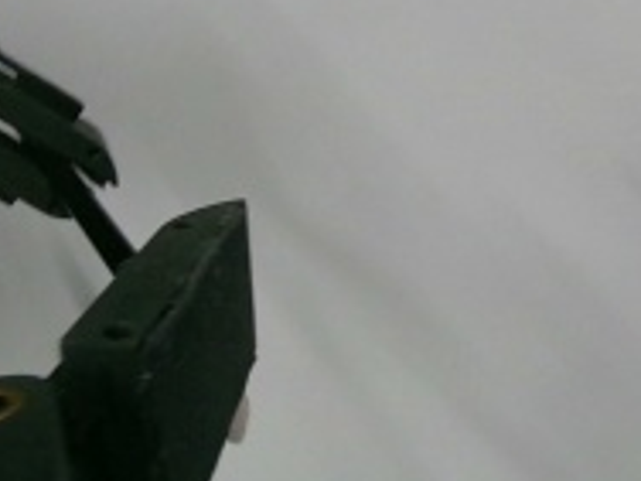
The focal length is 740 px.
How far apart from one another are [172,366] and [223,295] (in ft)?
0.055

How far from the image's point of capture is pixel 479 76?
30.6cm

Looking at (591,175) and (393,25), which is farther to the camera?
(393,25)

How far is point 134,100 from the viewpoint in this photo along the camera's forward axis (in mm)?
317

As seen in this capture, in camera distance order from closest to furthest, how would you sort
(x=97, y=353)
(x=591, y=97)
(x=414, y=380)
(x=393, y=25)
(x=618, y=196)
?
(x=97, y=353) → (x=414, y=380) → (x=618, y=196) → (x=591, y=97) → (x=393, y=25)

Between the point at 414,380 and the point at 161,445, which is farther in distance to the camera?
the point at 414,380

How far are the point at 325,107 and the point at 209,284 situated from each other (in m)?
0.228

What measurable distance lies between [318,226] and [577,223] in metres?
0.095

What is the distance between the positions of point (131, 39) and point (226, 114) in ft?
0.216

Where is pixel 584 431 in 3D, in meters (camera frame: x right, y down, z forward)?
(0.082, 0.059, 0.225)

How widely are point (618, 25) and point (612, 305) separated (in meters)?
0.140

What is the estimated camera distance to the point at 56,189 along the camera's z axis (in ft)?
0.687

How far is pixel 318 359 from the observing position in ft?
0.813

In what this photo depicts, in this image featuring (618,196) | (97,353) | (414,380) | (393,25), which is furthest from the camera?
(393,25)

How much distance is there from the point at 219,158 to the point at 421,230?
85mm

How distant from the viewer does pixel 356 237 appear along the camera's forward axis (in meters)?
0.271

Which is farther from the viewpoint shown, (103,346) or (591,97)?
(591,97)

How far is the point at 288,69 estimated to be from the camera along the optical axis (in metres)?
0.318

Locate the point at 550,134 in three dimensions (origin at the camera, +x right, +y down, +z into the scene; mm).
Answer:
(92, -42, 285)

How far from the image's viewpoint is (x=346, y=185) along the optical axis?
28.3 centimetres

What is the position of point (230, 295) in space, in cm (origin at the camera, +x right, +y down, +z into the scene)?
(-1.1, 0.7, 9.3)

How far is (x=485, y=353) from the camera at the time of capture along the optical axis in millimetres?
242

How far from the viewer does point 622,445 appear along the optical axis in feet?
0.725
